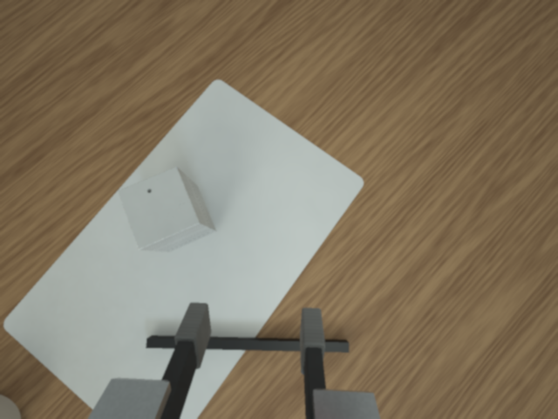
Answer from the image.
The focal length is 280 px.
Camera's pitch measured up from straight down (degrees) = 10
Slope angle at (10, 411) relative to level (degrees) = 90
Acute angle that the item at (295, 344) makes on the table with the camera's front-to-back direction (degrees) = 89
